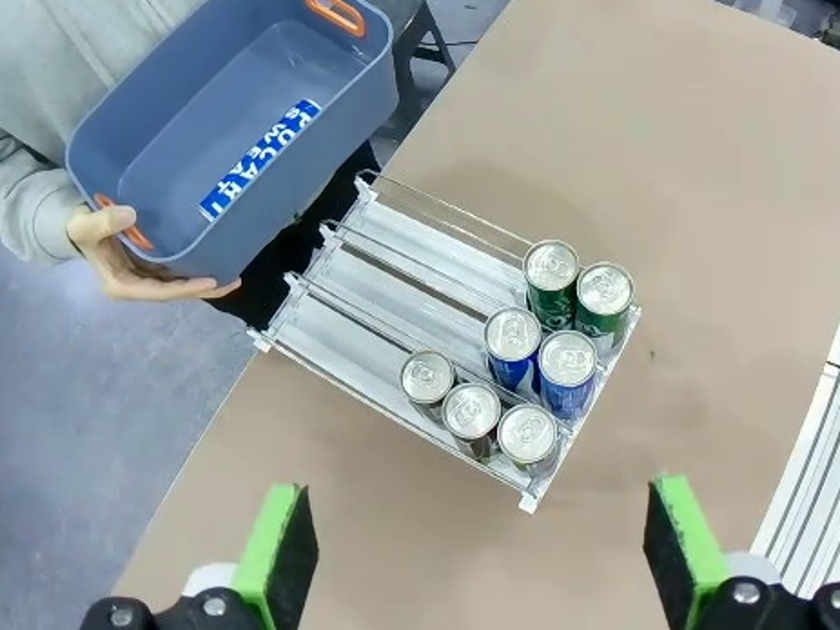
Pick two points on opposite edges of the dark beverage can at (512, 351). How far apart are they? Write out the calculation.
True size ~ 4.3 cm
Edges: (487, 351), (536, 351)
Size in the image = 536 - 487 = 49 px
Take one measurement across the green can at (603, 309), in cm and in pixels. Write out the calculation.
True size ~ 4.4 cm
Edges: (578, 308), (627, 310)
Size in the image = sqrt((627 - 578)**2 + (310 - 308)**2) = 49 px
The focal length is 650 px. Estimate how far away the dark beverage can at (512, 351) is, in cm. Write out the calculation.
Distance = focal length * true size / size in the image = 650 * 4.3 / 49 = 57.0 cm
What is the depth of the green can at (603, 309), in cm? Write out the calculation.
Distance = focal length * true size / size in the image = 650 * 4.4 / 49 = 58.4 cm
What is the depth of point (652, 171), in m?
0.790
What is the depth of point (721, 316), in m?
0.704
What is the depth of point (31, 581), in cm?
150.5
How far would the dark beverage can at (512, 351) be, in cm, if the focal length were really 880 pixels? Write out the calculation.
Distance = focal length * true size / size in the image = 880 * 4.3 / 49 = 77.2 cm
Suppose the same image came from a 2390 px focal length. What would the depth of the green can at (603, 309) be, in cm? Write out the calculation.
Distance = focal length * true size / size in the image = 2390 * 4.4 / 49 = 214.6 cm
